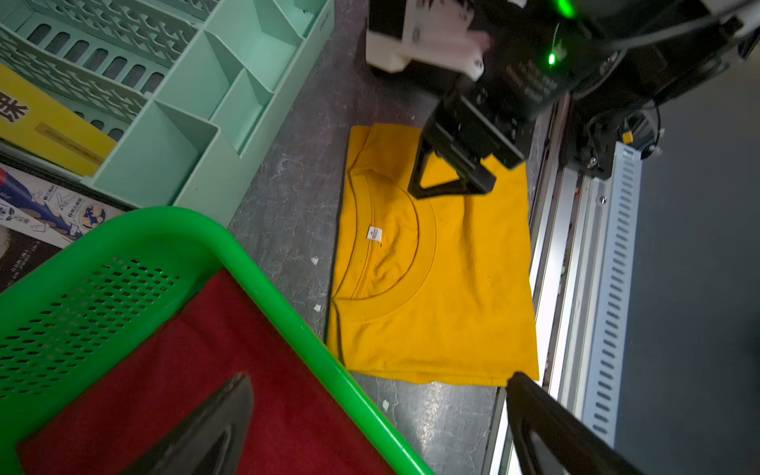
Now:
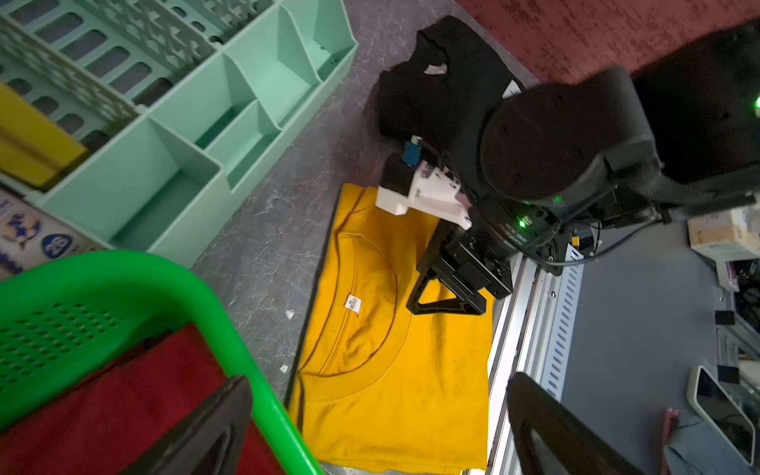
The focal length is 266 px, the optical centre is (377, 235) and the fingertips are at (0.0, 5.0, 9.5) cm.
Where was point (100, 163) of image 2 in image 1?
[125, 145]
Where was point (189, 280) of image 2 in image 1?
[209, 224]
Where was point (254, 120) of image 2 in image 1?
[250, 91]
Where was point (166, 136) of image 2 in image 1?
[174, 116]
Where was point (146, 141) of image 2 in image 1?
[160, 124]
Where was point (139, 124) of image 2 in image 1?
[149, 108]
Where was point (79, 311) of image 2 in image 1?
[137, 267]
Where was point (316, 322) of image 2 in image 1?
[342, 255]
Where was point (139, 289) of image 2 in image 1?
[174, 242]
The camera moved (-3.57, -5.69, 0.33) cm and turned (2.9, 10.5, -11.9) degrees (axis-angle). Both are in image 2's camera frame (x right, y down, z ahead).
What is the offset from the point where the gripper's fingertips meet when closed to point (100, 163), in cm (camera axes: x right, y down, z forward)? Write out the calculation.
Same point in image 1: (125, 145)
Lens distortion: small
Without the rotation = (125, 145) rotated by (-2.9, -10.5, 11.9) degrees = (51, 77)
Disparity in y = 77 - 163 = -86 px
Pixels from centre = 77 - 235 = -158 px
Depth = (focal length × move down - pixels from centre × move ahead) / disparity = (266 × (-5.69) - (-158) × 0.33) / (-86) = (-1513.54 - (-52.14)) / (-86) = -1461.4 / (-86) = 17.0 cm
Right of the camera ≈ -17.8 cm
Down from the camera ≈ -4.3 cm
Offset = (right, down, depth) - fingertips = (-17.8, -4.3, 17.0) - (0.0, 5.0, 9.5) = (-17.8, -9.3, 7.5) cm
Between the fingers? no
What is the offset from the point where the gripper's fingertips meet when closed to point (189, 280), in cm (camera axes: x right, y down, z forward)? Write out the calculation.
Same point in image 1: (209, 224)
Lens distortion: small
Without the rotation = (209, 224) rotated by (-2.9, -10.5, 11.9) degrees = (138, 192)
Disparity in y = 192 - 280 = -88 px
Pixels from centre = 192 - 235 = -43 px
Depth = (focal length × move down - pixels from centre × move ahead) / disparity = (266 × (-5.69) - (-43) × 0.33) / (-88) = (-1513.54 - (-14.19)) / (-88) = -1499.35 / (-88) = 17.0 cm
Right of the camera ≈ -12.0 cm
Down from the camera ≈ 2.7 cm
Offset = (right, down, depth) - fingertips = (-12.0, 2.7, 17.0) - (0.0, 5.0, 9.5) = (-12.0, -2.3, 7.5) cm
Between the fingers? no
